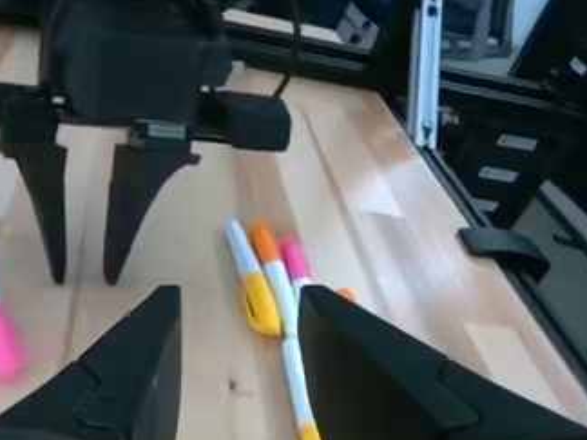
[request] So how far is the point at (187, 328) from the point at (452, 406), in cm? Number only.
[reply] 22.9
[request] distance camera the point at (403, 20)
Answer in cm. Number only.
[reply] 59.5
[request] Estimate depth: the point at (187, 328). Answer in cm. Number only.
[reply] 28.4
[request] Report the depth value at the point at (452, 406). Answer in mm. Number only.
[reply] 67
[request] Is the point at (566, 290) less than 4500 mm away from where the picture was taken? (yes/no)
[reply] yes
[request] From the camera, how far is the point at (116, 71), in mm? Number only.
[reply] 206
